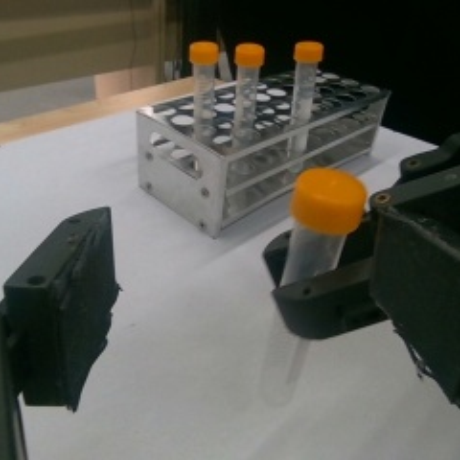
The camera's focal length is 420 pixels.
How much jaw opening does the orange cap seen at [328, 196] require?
Maybe 0.8 inches.
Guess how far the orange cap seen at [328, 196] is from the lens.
I'd estimate 4.7 inches.
